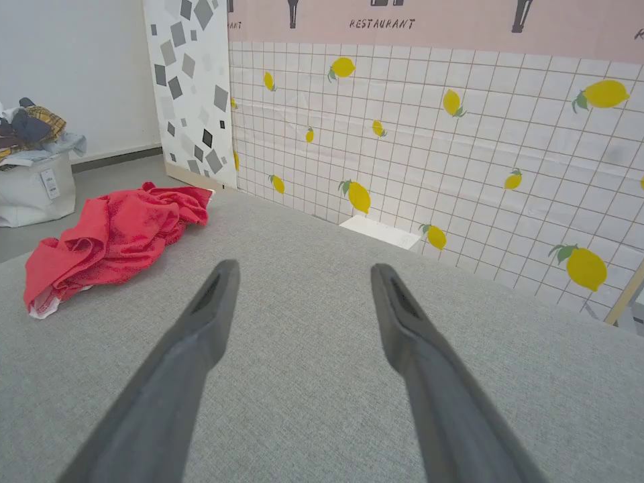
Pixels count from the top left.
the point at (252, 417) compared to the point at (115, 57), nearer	point at (252, 417)
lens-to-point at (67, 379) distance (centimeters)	25.1
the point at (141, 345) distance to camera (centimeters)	28.0
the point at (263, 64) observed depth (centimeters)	104.8
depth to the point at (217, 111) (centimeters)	124.6
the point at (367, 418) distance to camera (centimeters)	23.9
